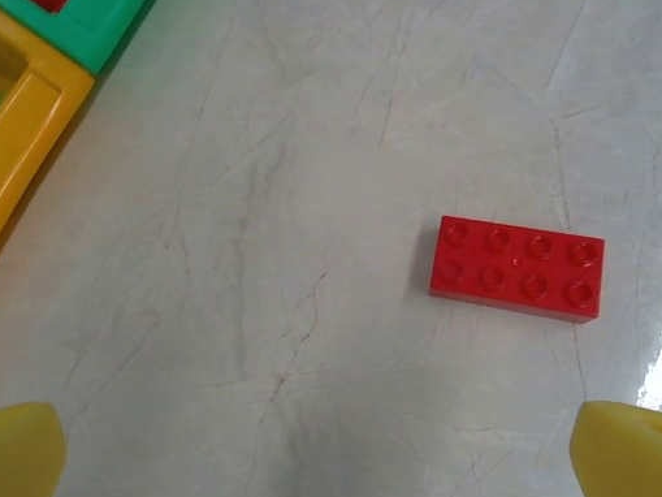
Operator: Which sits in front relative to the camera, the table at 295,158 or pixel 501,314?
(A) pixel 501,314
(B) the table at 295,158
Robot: A
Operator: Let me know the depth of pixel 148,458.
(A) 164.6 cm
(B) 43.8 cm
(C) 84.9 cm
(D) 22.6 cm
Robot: D
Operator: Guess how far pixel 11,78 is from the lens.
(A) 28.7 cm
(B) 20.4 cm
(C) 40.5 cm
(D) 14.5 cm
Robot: A
